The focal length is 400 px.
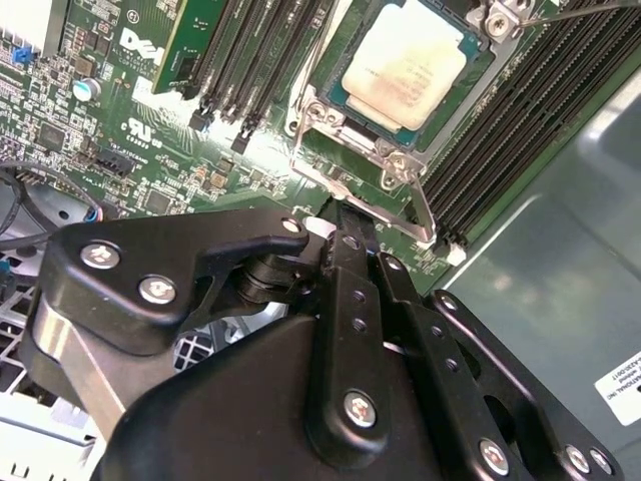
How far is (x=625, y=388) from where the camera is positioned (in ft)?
0.410

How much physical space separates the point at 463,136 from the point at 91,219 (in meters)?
0.188

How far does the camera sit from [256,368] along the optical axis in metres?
0.068

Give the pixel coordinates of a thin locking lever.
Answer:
(420,210)

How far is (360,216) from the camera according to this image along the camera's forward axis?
0.502ft

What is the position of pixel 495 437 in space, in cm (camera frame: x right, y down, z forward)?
(3.1, 3.5, 7.0)

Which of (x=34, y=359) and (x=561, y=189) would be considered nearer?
(x=34, y=359)

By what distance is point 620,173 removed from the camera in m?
0.163

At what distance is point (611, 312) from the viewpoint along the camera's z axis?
0.140m

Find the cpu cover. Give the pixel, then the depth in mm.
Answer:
[346, 135], 188 mm

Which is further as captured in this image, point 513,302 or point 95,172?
point 95,172

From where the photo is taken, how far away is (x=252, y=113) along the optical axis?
186mm

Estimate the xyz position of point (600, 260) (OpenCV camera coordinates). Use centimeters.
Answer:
(11.0, 0.8, 15.3)

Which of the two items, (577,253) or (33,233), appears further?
(33,233)

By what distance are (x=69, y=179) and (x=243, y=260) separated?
155 millimetres

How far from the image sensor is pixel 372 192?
209mm

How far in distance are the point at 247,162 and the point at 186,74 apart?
5.1 cm

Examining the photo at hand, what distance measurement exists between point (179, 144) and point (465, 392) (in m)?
0.172

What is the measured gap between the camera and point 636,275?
0.138m
